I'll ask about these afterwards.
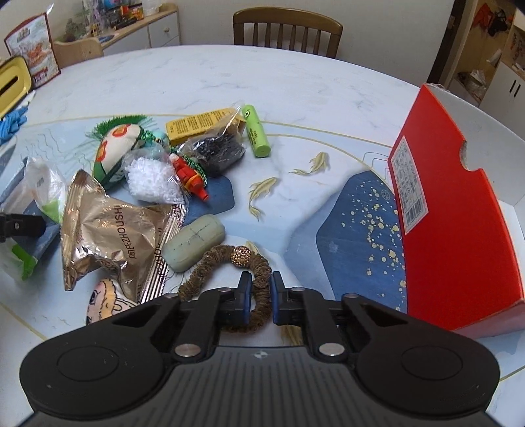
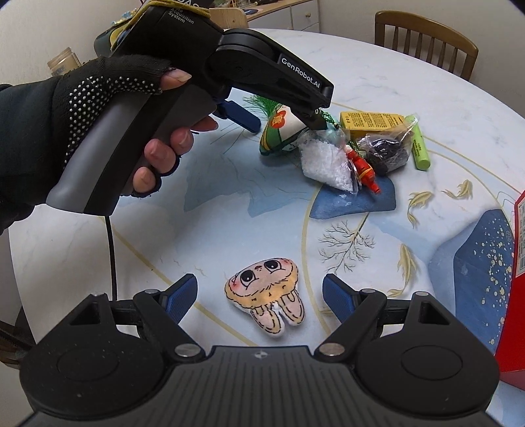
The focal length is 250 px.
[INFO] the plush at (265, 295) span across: 4 centimeters
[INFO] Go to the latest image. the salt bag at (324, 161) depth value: 21 centimeters
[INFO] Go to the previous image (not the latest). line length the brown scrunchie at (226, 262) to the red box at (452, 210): 17 centimeters
